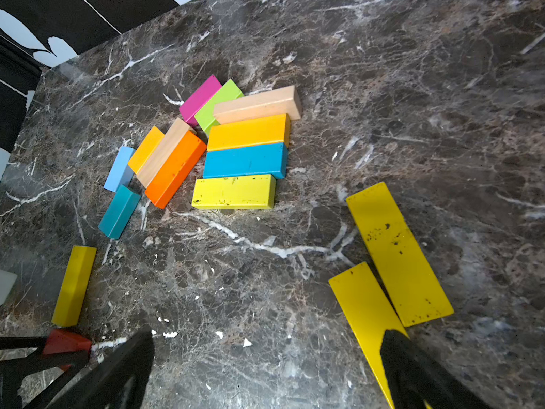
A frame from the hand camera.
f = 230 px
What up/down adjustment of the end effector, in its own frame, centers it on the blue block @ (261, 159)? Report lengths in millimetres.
Up 29 mm
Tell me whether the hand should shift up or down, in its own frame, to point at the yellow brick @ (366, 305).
Down
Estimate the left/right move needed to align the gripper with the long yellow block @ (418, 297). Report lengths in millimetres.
Right 98 mm
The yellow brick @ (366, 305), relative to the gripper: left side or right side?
Right
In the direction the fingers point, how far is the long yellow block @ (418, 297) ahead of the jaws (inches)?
1.8 in
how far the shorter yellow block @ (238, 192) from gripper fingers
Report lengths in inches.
5.8 in
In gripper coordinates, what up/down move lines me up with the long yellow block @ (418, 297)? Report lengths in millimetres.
Down 24 mm
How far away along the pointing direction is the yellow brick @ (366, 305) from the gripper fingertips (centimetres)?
5.2 cm
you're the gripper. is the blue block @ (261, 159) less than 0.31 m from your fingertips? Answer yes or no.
Yes
